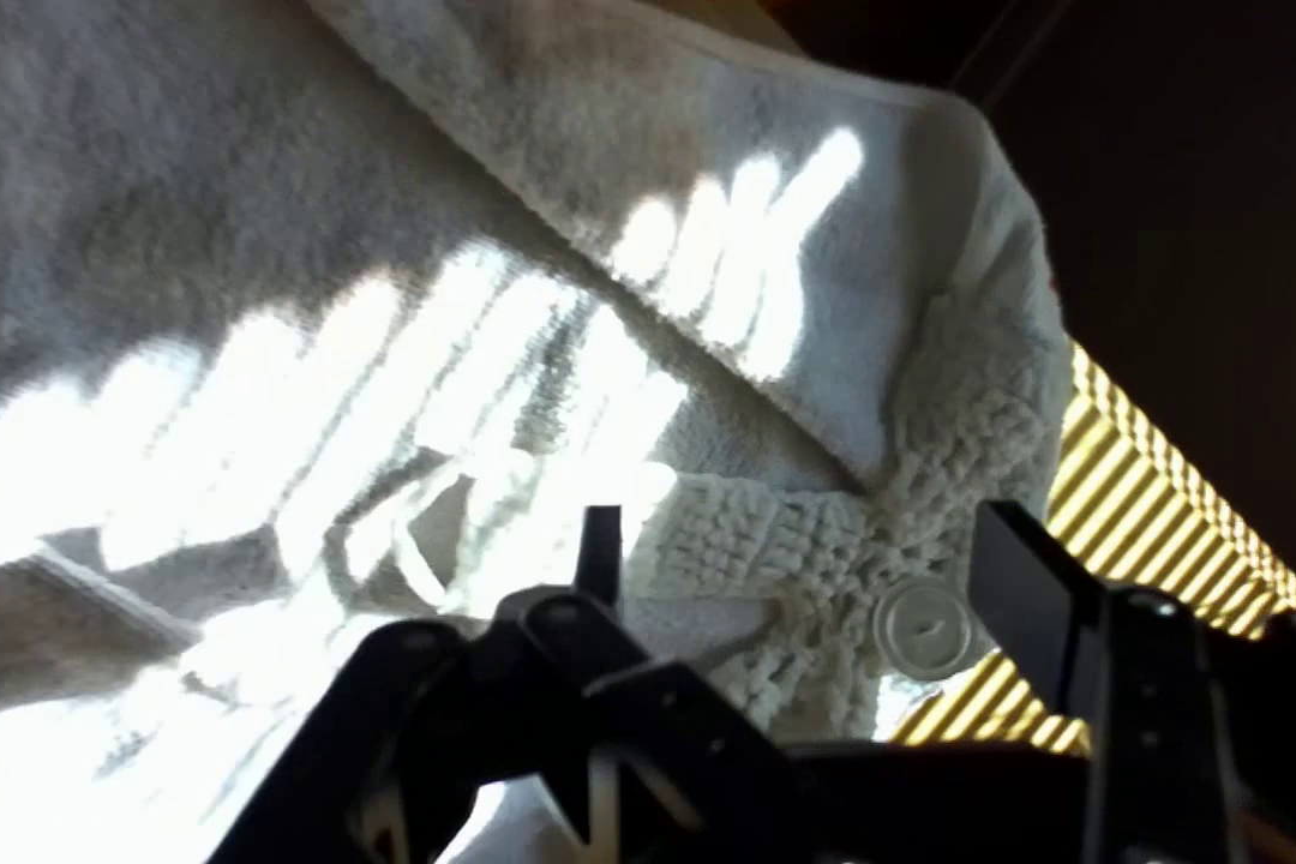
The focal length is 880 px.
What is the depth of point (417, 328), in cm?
22.0
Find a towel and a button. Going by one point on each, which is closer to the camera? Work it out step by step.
Towel: at (375, 277), depth ≈ 21.2 cm
Button: at (923, 625), depth ≈ 27.2 cm
Depths: 21.2 < 27.2
Closer to the camera: towel
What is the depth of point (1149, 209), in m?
0.762
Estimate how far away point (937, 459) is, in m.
0.268
